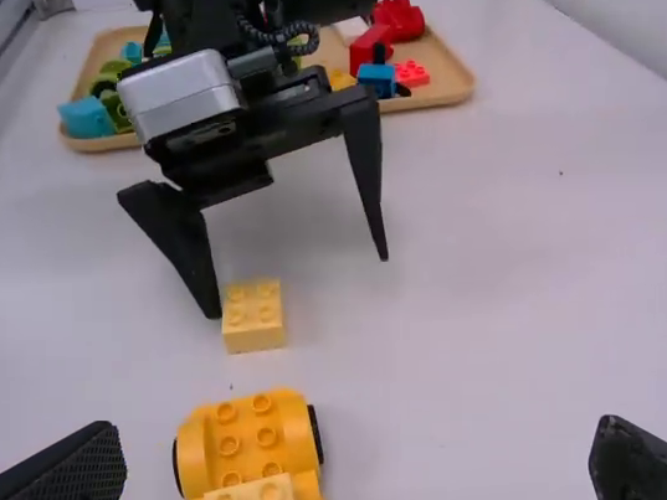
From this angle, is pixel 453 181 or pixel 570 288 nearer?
pixel 570 288

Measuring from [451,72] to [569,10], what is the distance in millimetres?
277

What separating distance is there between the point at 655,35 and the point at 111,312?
58.3cm

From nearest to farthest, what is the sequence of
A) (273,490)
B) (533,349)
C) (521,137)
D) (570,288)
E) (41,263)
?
(273,490)
(533,349)
(570,288)
(41,263)
(521,137)

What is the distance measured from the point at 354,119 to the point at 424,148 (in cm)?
17.4

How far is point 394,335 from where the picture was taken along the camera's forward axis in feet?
0.88

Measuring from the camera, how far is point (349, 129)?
0.24 m

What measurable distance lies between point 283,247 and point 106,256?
0.12 meters

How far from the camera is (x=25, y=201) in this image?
1.240ft

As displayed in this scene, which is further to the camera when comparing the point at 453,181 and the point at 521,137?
the point at 521,137

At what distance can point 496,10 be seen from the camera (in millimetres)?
631

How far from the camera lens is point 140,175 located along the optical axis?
39.6 centimetres

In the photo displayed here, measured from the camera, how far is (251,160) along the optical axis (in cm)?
27.1

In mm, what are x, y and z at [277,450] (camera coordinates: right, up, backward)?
(-23, -85, -203)

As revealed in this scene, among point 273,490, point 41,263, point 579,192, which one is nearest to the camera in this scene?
point 273,490

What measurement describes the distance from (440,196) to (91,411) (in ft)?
0.85

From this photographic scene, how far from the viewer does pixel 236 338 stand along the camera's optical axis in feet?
0.85

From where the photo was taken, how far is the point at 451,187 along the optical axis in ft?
1.19

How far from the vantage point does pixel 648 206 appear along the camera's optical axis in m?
0.34

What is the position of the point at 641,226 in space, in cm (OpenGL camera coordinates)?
(21.0, 1.6, -32.2)

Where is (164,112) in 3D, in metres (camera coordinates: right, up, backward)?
(-0.063, 0.051, -0.185)

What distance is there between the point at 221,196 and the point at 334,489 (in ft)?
0.57

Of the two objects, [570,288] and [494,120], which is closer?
[570,288]
